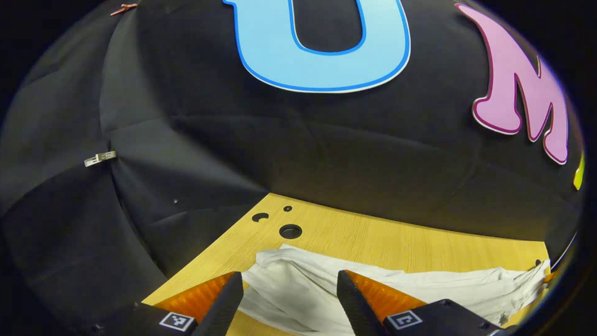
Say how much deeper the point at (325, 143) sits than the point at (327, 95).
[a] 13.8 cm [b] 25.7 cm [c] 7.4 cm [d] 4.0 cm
c
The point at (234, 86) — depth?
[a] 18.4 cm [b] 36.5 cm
b
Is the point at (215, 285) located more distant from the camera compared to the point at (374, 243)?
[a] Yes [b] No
b
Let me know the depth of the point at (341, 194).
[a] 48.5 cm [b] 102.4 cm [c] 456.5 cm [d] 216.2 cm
a
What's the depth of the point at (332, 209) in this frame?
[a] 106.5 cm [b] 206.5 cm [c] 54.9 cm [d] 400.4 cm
c
